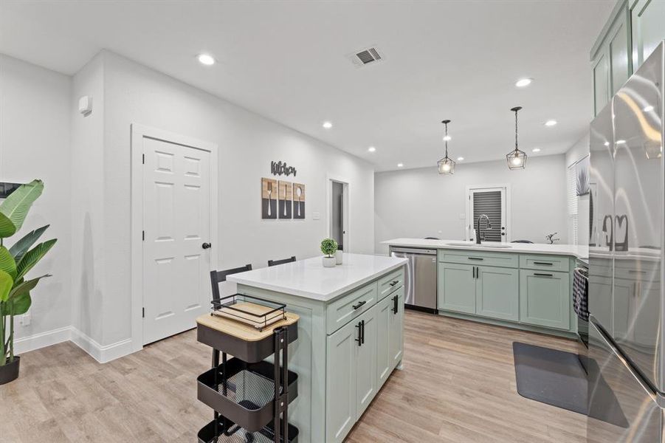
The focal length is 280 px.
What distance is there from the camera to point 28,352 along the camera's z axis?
2.66 metres

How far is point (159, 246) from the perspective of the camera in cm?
292

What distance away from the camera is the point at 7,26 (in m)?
2.26

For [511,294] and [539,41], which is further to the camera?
[511,294]

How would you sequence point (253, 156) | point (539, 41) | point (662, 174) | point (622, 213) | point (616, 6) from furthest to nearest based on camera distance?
point (253, 156) → point (539, 41) → point (616, 6) → point (622, 213) → point (662, 174)

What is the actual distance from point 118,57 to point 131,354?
2.78 metres

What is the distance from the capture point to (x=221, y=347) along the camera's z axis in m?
1.35

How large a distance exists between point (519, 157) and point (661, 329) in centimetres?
342

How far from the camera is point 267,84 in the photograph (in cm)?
326

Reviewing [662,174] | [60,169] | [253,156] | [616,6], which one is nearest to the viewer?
[662,174]

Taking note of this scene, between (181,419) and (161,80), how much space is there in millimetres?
3095

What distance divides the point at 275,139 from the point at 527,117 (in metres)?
3.82

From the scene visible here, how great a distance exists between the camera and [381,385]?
2.06 metres

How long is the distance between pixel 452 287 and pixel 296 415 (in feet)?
9.58

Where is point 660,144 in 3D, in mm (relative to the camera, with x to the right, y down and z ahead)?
(991, -233, 854)

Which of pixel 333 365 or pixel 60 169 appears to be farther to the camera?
pixel 60 169

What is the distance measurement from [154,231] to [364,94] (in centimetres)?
285

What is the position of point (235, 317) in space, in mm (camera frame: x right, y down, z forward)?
(-483, 477, 1414)

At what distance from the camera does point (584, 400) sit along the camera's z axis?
6.75 feet

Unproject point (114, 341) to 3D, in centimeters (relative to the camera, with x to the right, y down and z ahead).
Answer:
(-199, 109, 258)

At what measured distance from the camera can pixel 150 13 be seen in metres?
2.14

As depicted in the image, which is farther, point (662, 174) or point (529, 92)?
point (529, 92)

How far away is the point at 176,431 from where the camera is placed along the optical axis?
1711 mm
